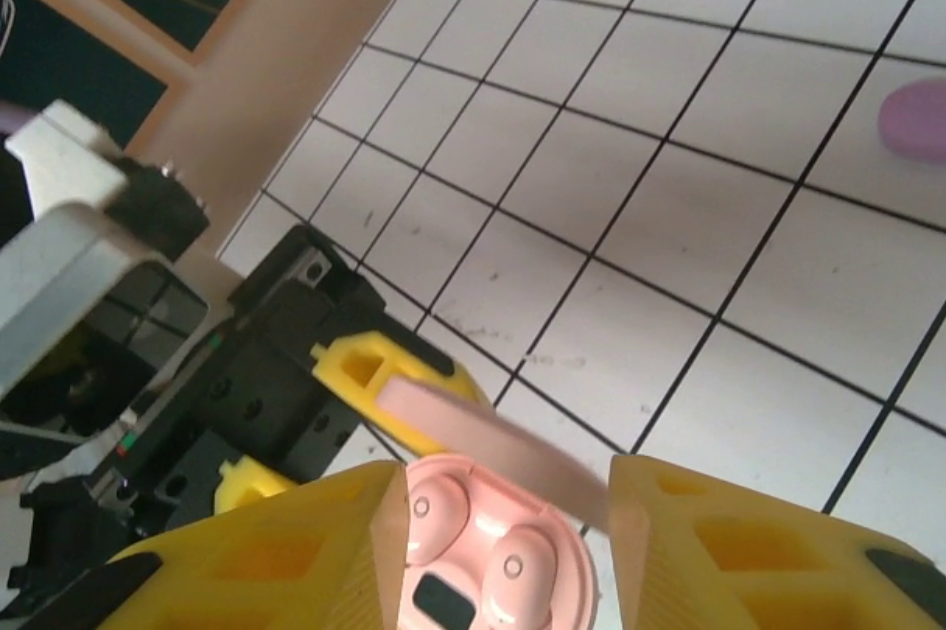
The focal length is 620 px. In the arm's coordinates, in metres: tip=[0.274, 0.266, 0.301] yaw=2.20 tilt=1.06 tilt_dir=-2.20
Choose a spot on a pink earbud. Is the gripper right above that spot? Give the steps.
Pink earbud: at (520, 574)
Going straight down, the gripper lands at: (567, 508)
Gap right in the picture ≈ -0.019 m
Gap up in the picture ≈ -0.009 m
Picture right, in the arm's axes = (cos(yaw), sin(yaw)) = (cos(2.20), sin(2.20)) = (-0.589, 0.808)
Picture up, in the arm's axes = (-sin(yaw), cos(yaw)) = (-0.808, -0.589)
Move = gap right × picture right + gap up × picture up = -0.019 × (-0.589, 0.808) + (-0.009) × (-0.808, -0.589) = (0.018, -0.010) m
Target = tip + move = (0.274, 0.266) + (0.018, -0.010) = (0.292, 0.256) m
Length of the move = √(0.018² + (-0.010)²) = 0.021 m
Lined up (within 0.02 m)? 0.021 ≥ 0.02, so no
